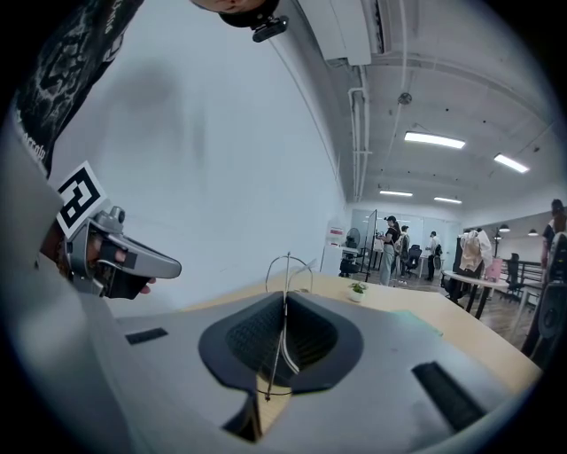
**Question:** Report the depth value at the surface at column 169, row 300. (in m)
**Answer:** 0.296

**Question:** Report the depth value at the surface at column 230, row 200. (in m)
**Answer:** 0.490

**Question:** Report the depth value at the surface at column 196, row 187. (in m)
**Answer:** 0.362

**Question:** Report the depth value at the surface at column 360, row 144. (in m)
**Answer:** 2.201

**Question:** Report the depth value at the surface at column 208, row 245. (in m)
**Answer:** 0.421

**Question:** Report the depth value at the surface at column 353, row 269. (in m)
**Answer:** 2.461

